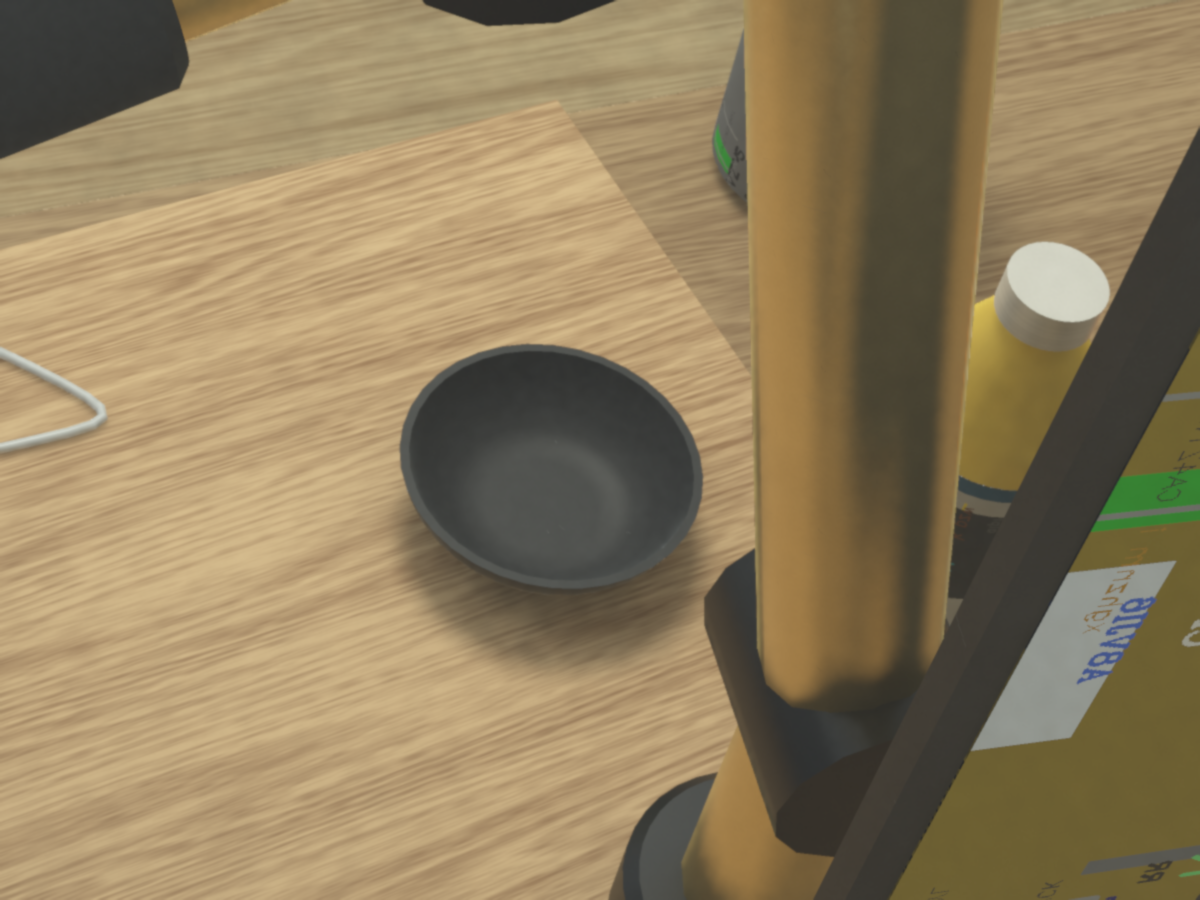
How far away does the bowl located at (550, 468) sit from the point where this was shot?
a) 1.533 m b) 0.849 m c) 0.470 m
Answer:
b
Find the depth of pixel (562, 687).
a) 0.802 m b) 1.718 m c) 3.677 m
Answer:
a
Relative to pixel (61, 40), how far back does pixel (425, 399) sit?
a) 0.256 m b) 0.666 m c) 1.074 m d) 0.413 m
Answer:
d
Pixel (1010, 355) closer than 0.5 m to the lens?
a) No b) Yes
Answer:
a
